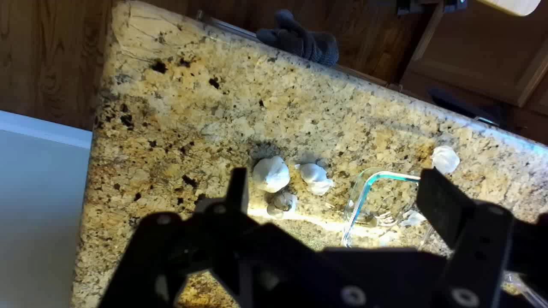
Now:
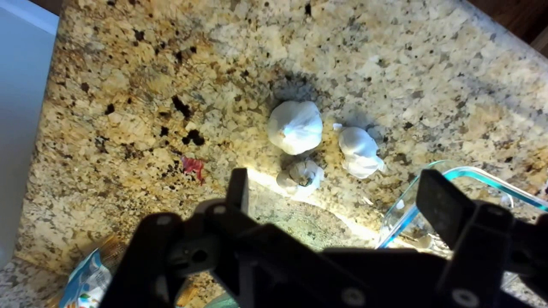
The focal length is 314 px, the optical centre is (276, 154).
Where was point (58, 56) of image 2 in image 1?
[94, 171]
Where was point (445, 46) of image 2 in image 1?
[348, 104]
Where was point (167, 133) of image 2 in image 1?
[182, 201]
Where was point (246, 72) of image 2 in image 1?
[230, 148]
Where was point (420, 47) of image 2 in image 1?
[333, 108]
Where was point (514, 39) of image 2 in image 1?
[384, 90]
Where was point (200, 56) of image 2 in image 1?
[197, 146]
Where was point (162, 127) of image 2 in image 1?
[178, 198]
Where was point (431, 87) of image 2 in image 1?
[347, 128]
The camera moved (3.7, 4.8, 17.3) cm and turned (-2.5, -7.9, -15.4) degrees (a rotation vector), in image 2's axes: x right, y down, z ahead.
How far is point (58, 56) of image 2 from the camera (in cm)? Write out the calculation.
Same point in image 1: (94, 171)
Lens distortion: small
Without the rotation = (94, 171) rotated by (2.5, 7.9, 15.4) degrees = (151, 117)
Parallax in x = 151 - 58 = 93 px
Pixels from centre = 151 - 276 = -125 px
Depth = (focal length × move right - pixels from centre × move ahead) / parallax = (314 × 3.7 - (-125) × 17.3) / 93 = (1161.8 - (-2162.5)) / 93 = 3324.3 / 93 = 35.7 cm
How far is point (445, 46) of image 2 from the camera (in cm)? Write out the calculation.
Same point in image 1: (348, 104)
Lens distortion: small
Without the rotation = (348, 104) rotated by (2.5, 7.9, 15.4) degrees = (409, 115)
Parallax in y = 115 - 46 = 69 px
Pixels from centre = 115 - 154 = -39 px
Depth = (focal length × move down - pixels from centre × move ahead) / parallax = (314 × 4.8 - (-39) × 17.3) / 69 = (1507.2 - (-674.7)) / 69 = 2181.9 / 69 = 31.6 cm
